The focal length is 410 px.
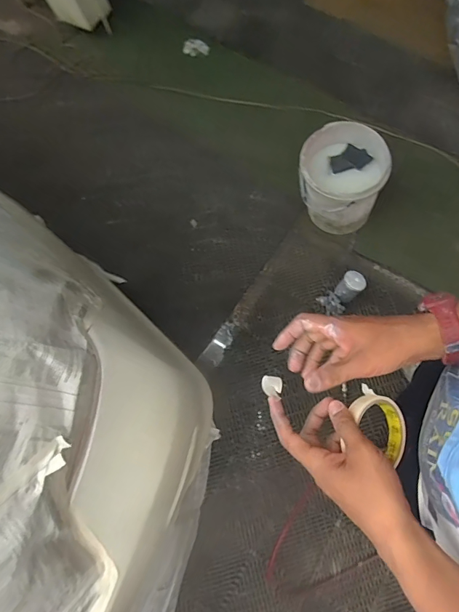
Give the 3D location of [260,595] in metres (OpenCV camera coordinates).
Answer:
(0.108, 0.890, 1.270)

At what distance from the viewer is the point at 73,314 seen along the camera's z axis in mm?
673

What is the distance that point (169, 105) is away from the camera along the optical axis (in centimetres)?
178.0

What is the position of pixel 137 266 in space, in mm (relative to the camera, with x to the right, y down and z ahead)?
(-327, -155, 1644)

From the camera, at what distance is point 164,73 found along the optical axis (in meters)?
1.882

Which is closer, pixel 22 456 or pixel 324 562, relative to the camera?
pixel 22 456

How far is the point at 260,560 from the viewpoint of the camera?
4.280 feet

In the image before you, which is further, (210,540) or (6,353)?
(210,540)

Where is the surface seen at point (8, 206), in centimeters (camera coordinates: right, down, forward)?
(-46.6, -22.1, 99.1)

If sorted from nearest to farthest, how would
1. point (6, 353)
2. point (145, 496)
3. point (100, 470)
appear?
point (6, 353)
point (100, 470)
point (145, 496)

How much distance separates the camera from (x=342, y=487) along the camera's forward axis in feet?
1.257

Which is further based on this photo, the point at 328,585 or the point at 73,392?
the point at 328,585

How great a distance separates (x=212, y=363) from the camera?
1482 millimetres

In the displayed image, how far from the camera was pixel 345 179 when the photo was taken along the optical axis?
133.2 cm

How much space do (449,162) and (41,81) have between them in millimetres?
1706

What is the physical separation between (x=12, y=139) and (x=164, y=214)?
2.194 ft

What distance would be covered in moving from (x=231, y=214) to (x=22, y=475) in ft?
4.065

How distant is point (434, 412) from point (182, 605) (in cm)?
120.7

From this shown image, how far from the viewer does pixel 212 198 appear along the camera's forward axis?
1.620 metres

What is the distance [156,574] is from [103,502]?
18.07 inches

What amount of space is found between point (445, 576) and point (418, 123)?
5.631ft

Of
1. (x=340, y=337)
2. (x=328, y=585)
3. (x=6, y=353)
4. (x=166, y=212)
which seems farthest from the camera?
(x=166, y=212)

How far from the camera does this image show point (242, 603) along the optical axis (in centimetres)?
126.7
